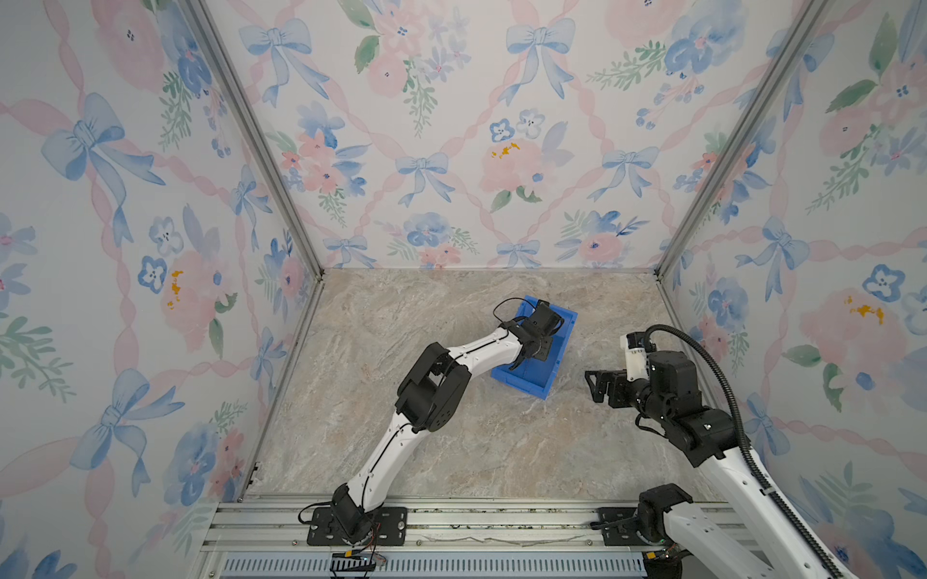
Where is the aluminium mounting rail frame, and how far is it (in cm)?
(447, 537), 74.7 cm
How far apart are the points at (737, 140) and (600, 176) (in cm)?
31.8
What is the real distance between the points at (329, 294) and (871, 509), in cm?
131.7
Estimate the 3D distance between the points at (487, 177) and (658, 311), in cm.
66.7
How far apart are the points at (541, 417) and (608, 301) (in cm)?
46.3
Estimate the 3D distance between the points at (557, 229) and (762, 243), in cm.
50.9
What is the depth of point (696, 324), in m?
1.083
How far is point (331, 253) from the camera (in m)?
1.205
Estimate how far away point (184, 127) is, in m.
0.679
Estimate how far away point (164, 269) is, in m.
0.620
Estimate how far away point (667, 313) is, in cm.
111.8
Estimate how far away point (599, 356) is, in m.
1.024
